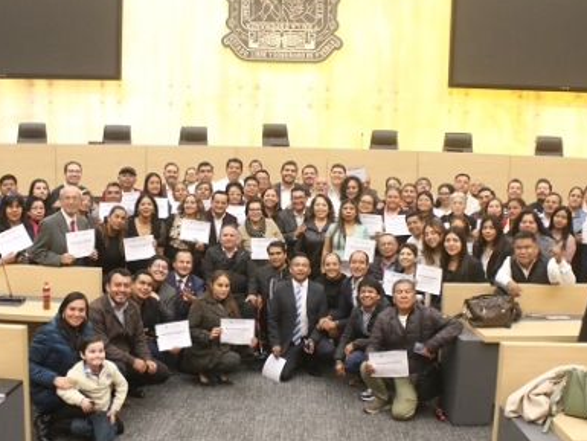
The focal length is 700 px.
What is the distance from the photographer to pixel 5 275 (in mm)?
5868

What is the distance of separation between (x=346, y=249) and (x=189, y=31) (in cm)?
704

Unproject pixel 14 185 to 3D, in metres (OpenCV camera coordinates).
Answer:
(-3.13, -0.39, 7.82)

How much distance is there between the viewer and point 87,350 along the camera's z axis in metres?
4.71

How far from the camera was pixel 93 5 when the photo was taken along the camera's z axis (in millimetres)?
12007

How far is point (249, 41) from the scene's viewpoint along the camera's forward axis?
12.3 m

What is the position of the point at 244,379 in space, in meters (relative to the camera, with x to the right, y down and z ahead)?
(-0.44, 1.44, 6.33)

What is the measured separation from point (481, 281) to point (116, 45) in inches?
332

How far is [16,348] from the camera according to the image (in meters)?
3.90

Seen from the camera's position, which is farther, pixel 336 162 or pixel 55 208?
pixel 336 162

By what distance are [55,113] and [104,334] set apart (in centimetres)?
808

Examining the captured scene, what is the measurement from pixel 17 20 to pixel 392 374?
31.9 feet

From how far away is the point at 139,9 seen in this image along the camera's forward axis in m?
12.3

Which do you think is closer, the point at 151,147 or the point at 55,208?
the point at 55,208

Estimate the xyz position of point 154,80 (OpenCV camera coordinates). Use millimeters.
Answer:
(-2482, -2509, 12437)

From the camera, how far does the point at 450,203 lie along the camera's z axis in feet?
27.3

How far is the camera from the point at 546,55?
39.2 feet

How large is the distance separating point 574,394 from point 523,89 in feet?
31.3

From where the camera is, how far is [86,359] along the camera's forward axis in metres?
4.77

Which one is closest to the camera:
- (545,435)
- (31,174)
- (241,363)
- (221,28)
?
(545,435)

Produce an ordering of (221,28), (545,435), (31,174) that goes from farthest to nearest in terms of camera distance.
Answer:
(221,28) → (31,174) → (545,435)

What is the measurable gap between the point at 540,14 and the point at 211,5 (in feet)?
18.7

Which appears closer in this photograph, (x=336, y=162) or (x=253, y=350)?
(x=253, y=350)
